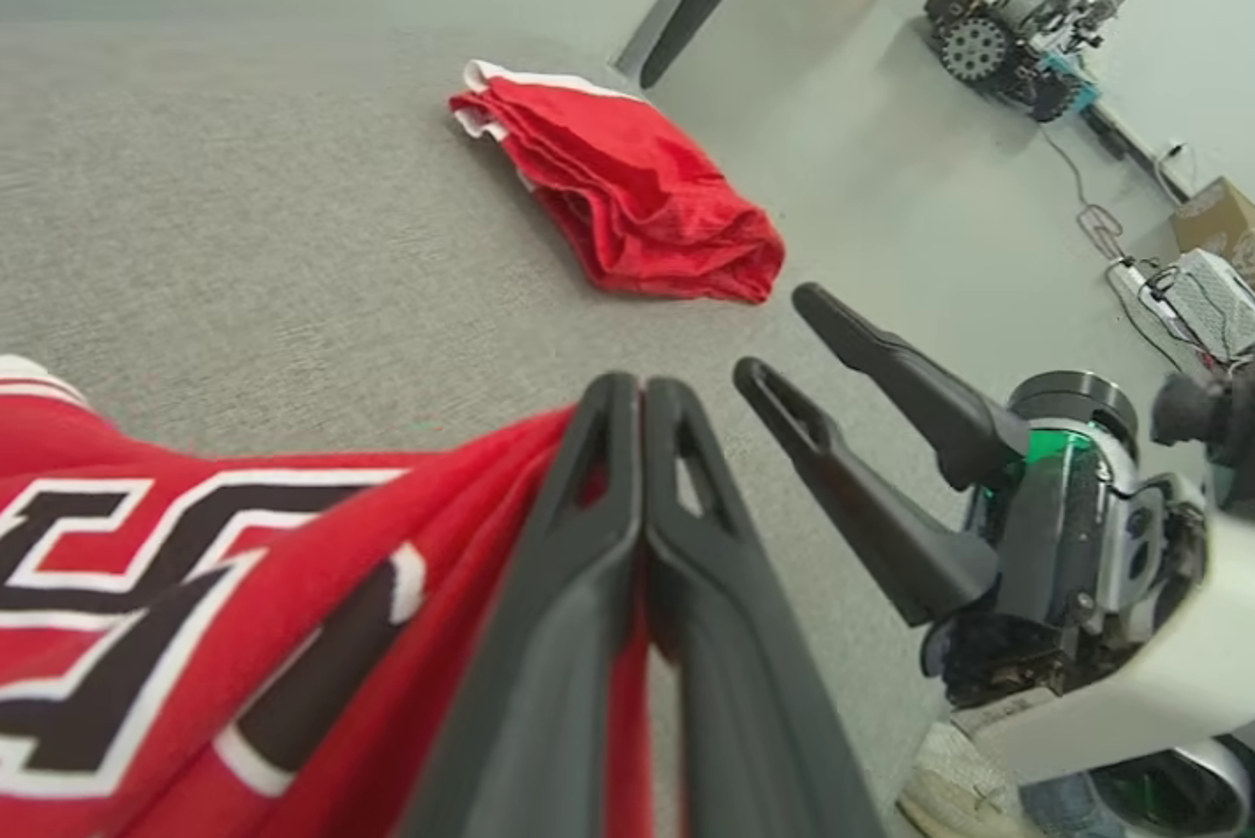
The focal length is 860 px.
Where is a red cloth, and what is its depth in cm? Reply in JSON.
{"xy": [654, 217], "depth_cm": 39.0}
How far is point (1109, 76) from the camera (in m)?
3.316
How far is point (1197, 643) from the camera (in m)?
0.169
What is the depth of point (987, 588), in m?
0.199
